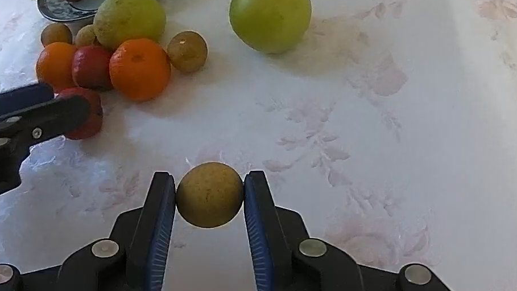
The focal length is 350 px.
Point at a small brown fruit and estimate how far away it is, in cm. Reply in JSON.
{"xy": [209, 194], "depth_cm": 11.2}
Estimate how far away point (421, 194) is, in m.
0.132
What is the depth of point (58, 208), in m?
0.187
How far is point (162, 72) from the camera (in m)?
0.197
